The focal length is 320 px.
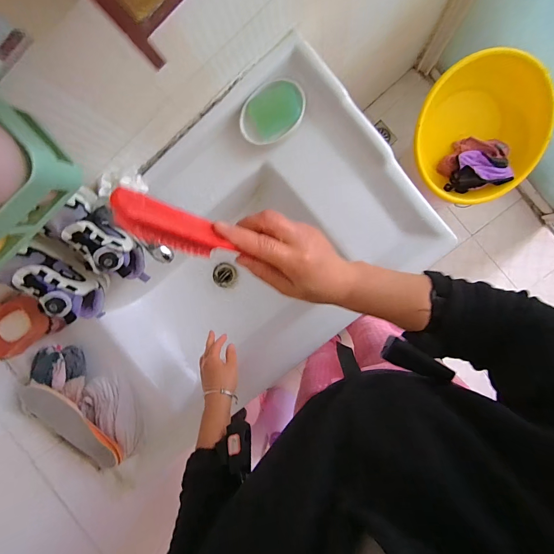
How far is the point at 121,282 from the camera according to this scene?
663 millimetres

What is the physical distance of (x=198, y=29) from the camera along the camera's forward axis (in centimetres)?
40.3

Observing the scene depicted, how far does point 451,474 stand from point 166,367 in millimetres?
606

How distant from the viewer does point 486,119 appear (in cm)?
89.6

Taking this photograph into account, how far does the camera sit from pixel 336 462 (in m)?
0.285

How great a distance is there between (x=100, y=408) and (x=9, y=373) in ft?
0.648

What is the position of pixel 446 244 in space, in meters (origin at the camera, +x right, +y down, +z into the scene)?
(0.291, -0.056, 0.543)

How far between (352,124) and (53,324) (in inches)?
27.14

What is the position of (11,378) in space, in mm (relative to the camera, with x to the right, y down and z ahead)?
(-538, 205, 640)

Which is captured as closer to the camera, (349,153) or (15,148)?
(15,148)

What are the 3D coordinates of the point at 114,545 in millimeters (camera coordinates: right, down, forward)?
(-302, 499, 587)

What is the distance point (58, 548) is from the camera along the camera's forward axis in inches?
21.04

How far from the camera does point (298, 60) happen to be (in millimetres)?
539

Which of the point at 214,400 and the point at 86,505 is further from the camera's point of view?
the point at 86,505

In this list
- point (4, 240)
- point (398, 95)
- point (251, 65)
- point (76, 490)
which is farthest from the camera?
point (398, 95)

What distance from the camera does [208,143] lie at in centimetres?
58.2

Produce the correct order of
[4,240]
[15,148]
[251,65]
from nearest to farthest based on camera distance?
[15,148] → [4,240] → [251,65]

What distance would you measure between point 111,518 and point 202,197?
0.652 m

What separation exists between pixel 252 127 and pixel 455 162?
624 millimetres

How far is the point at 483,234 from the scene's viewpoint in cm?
122.0

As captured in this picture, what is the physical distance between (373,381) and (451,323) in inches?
4.61

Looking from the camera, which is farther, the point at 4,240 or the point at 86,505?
the point at 86,505

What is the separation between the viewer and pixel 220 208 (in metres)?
0.641
